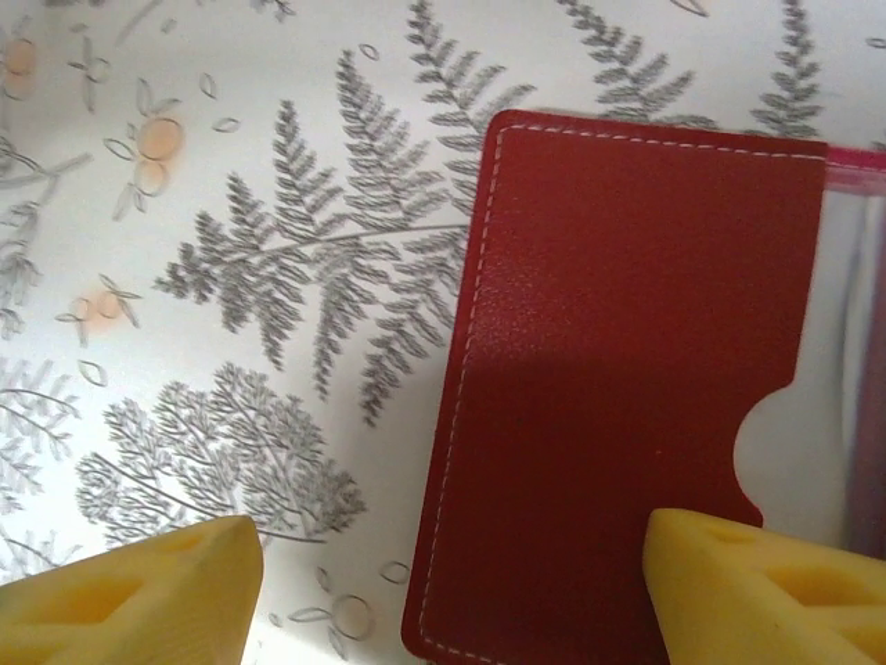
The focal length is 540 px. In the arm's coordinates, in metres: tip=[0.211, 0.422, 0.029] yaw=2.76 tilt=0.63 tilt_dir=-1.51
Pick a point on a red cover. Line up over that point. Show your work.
Red cover: pixel (638, 270)
Spot straight below the gripper: (472, 522)
Error right in the image ≈ 0.033 m
Error up in the image ≈ 0.047 m
Image right, in the arm's axes = (cos(yaw), sin(yaw)) = (cos(2.76), sin(2.76)) = (-0.928, 0.372)
Image up, in the arm's axes = (-sin(yaw), cos(yaw)) = (-0.372, -0.928)
Move = error right · image right + error up · image up = 0.033 · (-0.928, 0.372) + 0.047 · (-0.372, -0.928) = (-0.048, -0.031) m
Target = tip + move = (0.211, 0.422) + (-0.048, -0.031) = (0.163, 0.391) m
Length of the move = √((-0.048)² + (-0.031)²) = 0.057 m
Lined up before moving (within 0.02 m)? 0.057 ≥ 0.02, so no
